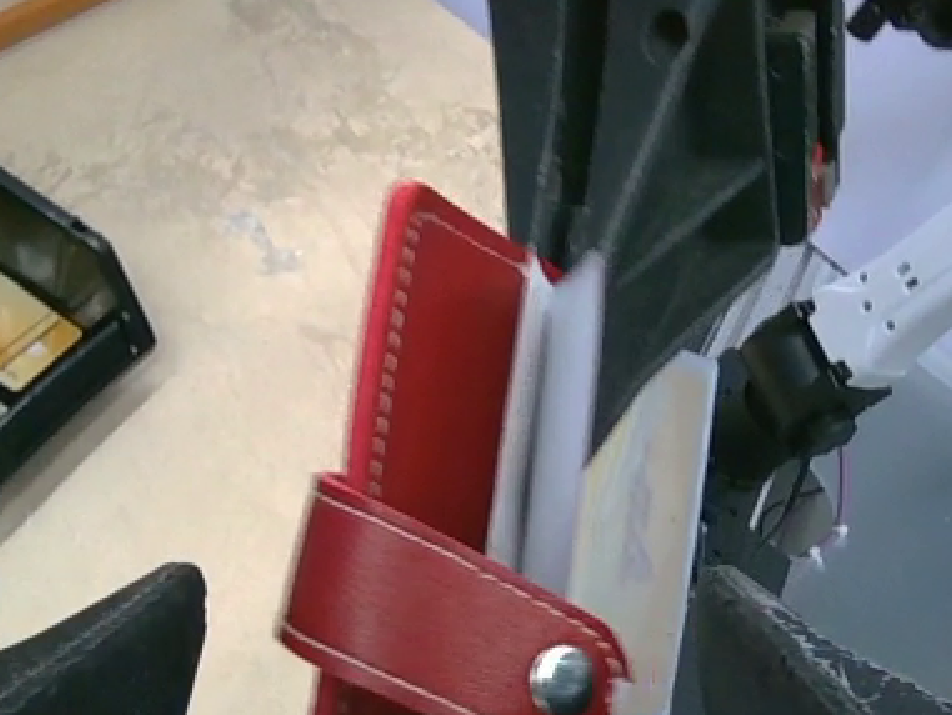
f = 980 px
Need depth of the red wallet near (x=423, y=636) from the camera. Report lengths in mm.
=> 132 millimetres
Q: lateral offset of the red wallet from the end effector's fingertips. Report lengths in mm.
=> Left by 3 millimetres
